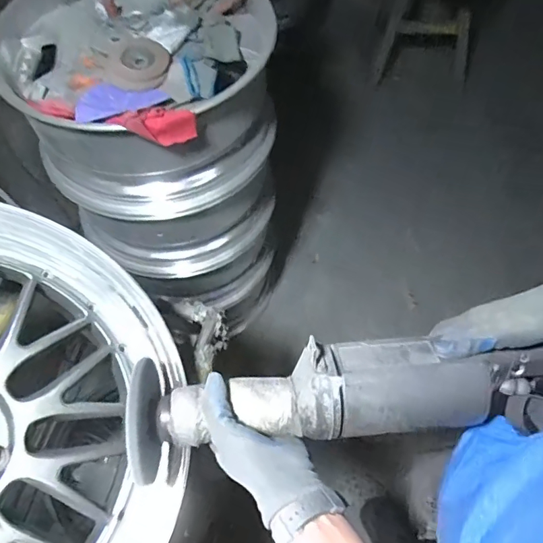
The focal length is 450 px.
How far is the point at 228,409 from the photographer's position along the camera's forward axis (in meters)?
0.465

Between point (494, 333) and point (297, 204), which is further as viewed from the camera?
point (297, 204)

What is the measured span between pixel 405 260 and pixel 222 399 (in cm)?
135.0

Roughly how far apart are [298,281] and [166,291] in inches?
22.18

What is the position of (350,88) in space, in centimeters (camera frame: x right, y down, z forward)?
(32.2, -74.5, 185.0)

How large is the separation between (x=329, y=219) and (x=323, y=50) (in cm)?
64.9

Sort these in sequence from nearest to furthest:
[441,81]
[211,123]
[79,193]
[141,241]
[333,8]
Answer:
[211,123] → [79,193] → [141,241] → [333,8] → [441,81]

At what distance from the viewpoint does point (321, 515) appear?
1.272ft

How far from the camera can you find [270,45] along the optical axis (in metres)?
0.833

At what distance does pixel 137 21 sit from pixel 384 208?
1259 millimetres

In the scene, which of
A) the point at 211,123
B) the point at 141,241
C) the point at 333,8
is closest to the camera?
the point at 211,123

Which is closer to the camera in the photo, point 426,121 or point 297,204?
point 297,204

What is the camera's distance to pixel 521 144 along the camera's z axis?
5.846ft

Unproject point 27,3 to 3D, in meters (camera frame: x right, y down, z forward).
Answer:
(-0.451, -0.496, 0.839)

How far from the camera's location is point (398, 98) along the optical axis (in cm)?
185.0

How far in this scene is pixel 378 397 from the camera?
460 mm

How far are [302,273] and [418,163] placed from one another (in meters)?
0.937

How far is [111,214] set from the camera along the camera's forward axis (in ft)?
2.872

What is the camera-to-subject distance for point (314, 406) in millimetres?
464

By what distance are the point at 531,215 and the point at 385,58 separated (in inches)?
34.09

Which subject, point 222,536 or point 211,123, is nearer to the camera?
point 211,123

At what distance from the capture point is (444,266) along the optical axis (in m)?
1.723

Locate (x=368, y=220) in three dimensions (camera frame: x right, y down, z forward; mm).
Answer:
(381, -200, 1790)
